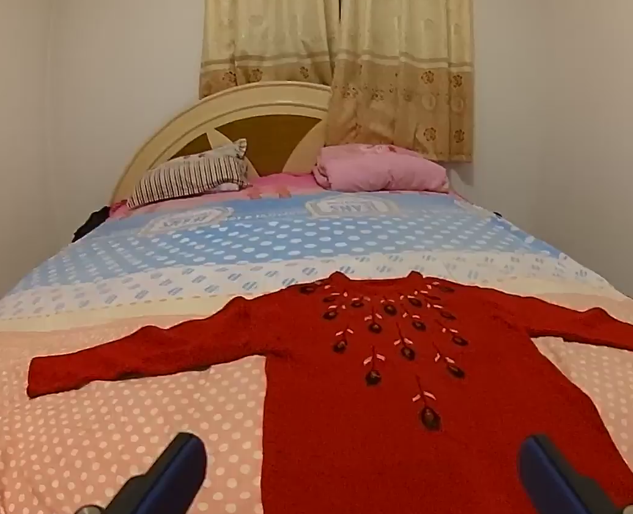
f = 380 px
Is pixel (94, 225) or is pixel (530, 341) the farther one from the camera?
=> Pixel (94, 225)
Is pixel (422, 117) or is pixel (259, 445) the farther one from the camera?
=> Pixel (422, 117)
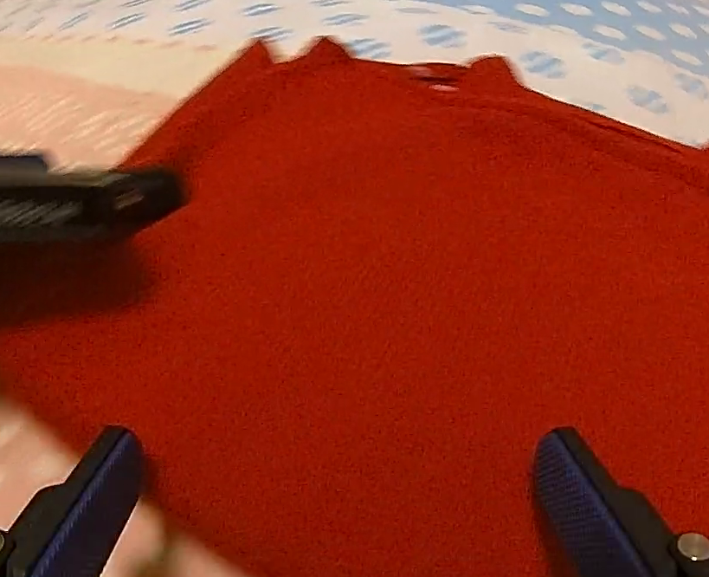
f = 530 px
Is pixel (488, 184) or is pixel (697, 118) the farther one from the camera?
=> Pixel (697, 118)
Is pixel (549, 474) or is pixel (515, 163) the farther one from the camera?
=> Pixel (515, 163)
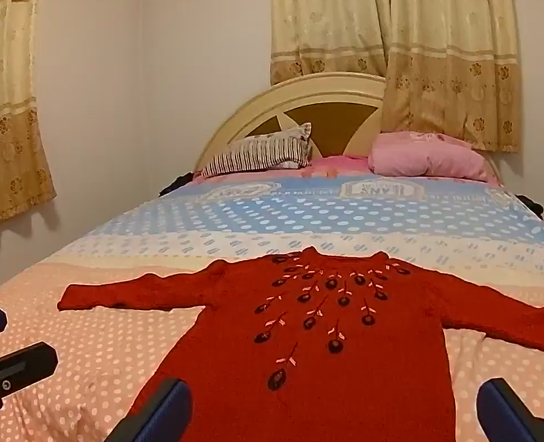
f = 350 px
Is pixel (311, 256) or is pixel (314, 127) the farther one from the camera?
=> Pixel (314, 127)
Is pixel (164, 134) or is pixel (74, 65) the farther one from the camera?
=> Pixel (164, 134)
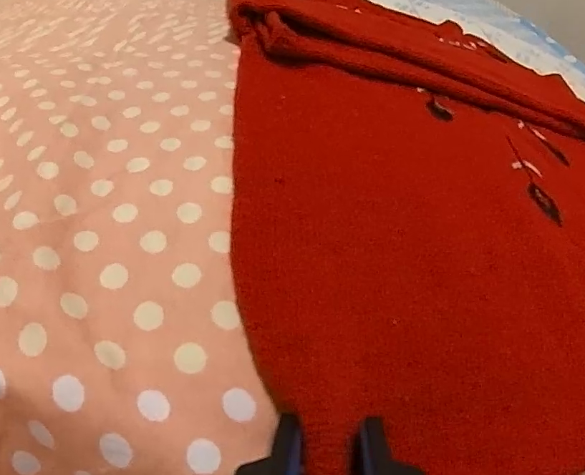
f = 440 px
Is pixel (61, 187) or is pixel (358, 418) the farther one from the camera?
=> Pixel (61, 187)
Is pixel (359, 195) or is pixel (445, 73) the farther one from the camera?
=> Pixel (445, 73)
